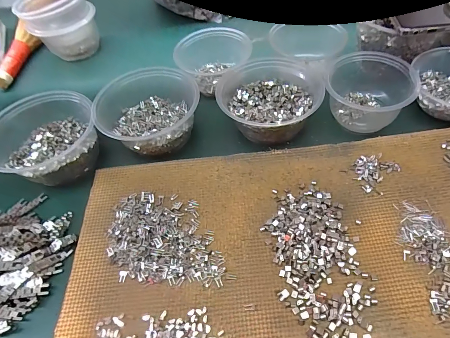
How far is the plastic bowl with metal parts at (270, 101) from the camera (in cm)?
41.1
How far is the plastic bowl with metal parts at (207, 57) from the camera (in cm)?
46.9
